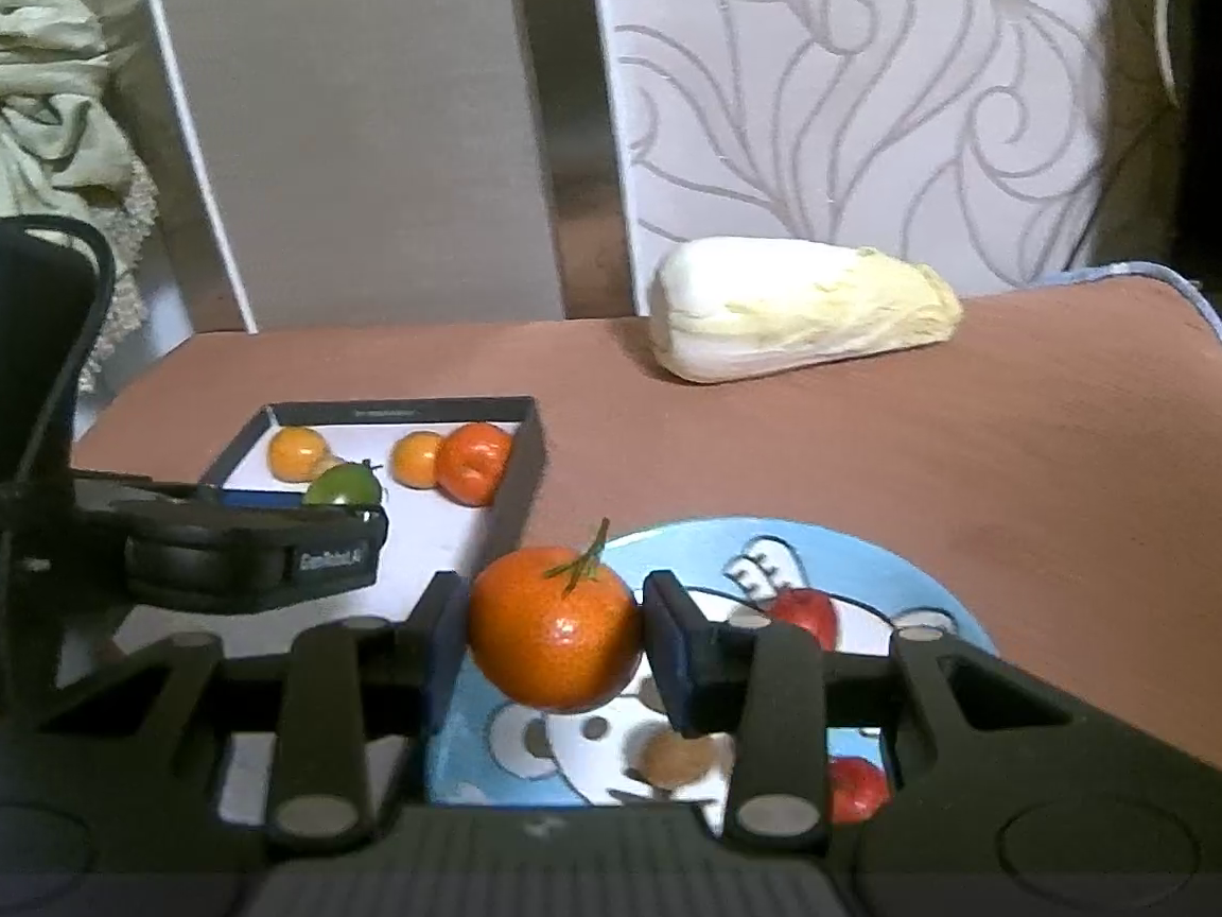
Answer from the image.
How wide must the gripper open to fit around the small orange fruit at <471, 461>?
My estimate is 3.5 centimetres.
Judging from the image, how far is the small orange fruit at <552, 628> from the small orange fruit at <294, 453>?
Around 33.5 centimetres.
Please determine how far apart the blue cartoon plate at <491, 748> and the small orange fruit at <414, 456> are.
My estimate is 18.0 centimetres.
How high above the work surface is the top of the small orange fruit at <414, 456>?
Its top is 2.8 centimetres up.
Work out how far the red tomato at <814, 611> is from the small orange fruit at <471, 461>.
Straight line: 18.4 centimetres.
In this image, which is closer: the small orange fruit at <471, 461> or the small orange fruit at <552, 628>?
the small orange fruit at <552, 628>
